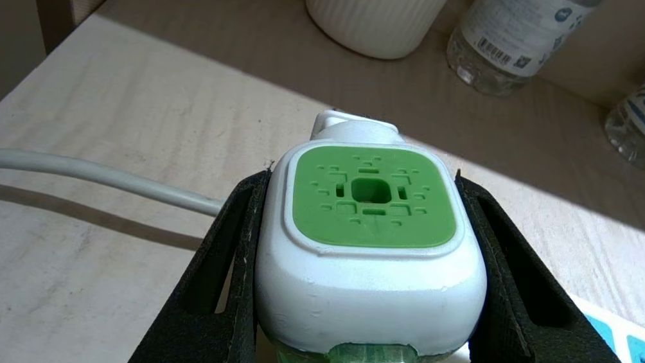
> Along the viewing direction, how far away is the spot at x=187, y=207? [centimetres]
17.3 cm, roughly.
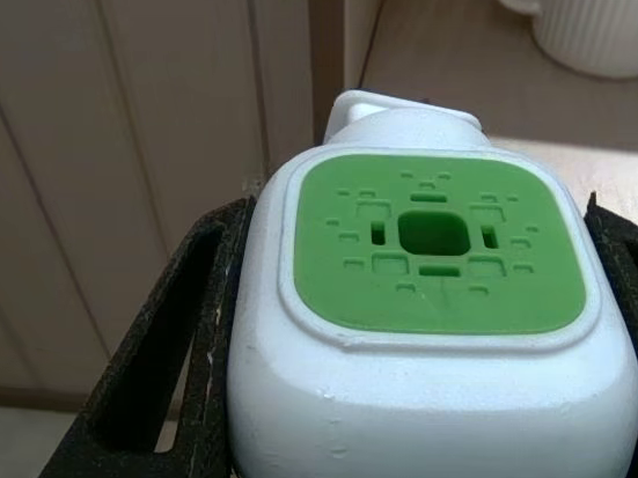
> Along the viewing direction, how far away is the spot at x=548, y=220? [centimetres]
9.9 cm, roughly.
